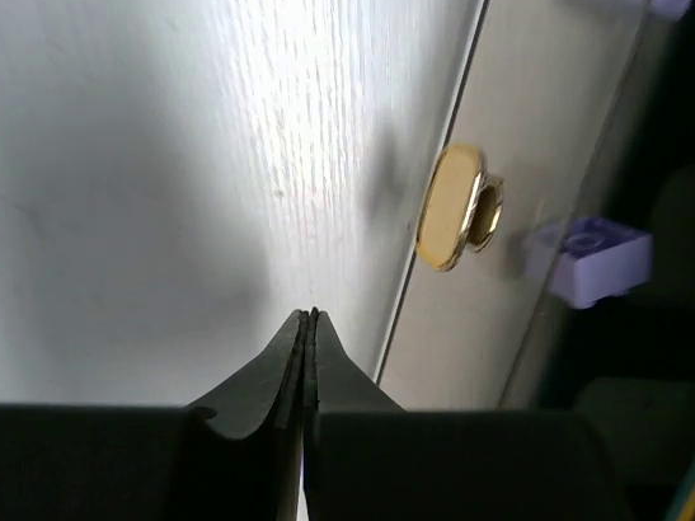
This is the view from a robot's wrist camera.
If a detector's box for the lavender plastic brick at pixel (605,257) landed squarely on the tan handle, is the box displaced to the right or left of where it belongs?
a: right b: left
b
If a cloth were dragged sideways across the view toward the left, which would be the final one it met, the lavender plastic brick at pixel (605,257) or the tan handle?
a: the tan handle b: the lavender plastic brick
a
